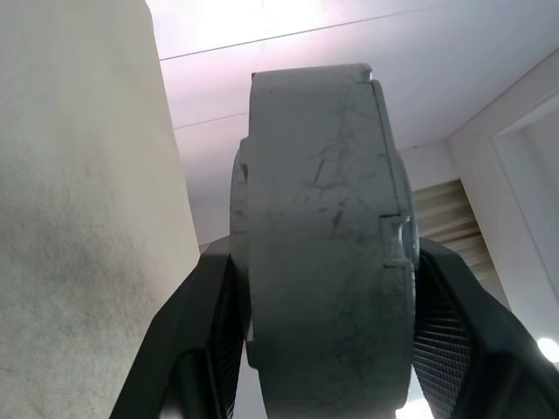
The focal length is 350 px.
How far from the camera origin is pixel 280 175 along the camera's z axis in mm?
75

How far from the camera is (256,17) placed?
89.1 centimetres

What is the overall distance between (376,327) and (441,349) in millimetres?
14

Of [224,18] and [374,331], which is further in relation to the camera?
[224,18]

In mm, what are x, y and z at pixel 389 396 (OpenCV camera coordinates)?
(24, 41, 75)

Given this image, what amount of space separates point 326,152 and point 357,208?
15 mm

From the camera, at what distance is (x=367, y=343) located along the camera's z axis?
68 mm

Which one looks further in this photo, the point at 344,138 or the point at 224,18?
the point at 224,18

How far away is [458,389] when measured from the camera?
0.063 m

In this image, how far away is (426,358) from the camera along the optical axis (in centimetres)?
7.4

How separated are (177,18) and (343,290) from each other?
952mm

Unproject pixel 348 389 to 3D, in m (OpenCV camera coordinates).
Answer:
(0.015, 0.038, 0.074)

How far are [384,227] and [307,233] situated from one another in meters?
0.016

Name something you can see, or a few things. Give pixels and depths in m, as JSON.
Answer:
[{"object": "housing", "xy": [320, 218], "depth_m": 0.071}]

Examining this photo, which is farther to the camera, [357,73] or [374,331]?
[357,73]

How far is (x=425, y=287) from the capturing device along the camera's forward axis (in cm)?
7.4

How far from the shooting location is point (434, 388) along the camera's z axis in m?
0.072

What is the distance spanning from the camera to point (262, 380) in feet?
0.238
